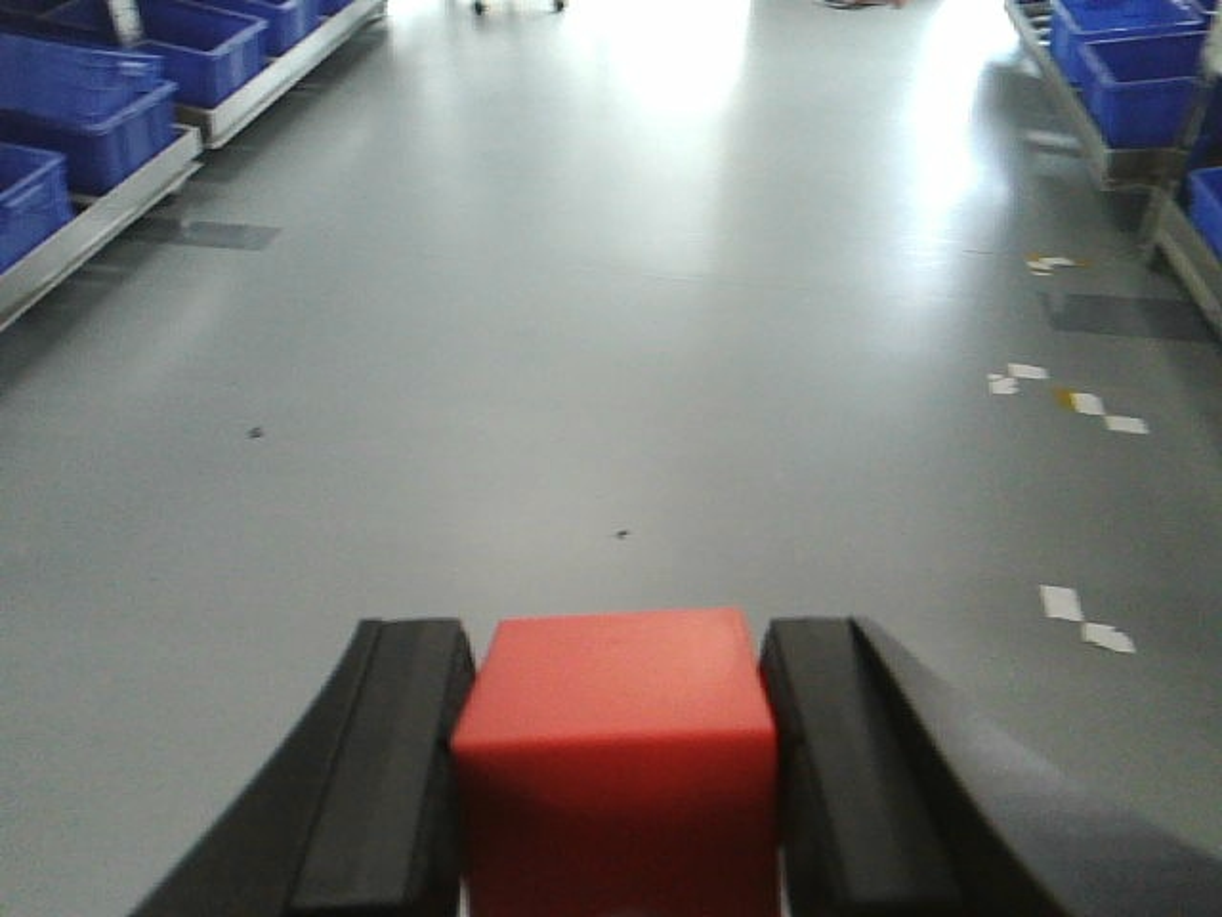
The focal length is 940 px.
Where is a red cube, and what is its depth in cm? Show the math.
Position in the image: (617, 734)
Edge pixels: (457, 766), (776, 762)
Size in pixels = √((776 - 457)² + (766 - 762)²) = 319 px
Real size ≈ 3.3 cm
Depth = focal length × real size / size in pixels = 940 × 3.3 / 319 = 9.7 cm
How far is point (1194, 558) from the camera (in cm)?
156.0
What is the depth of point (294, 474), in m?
1.722
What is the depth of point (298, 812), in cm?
8.5
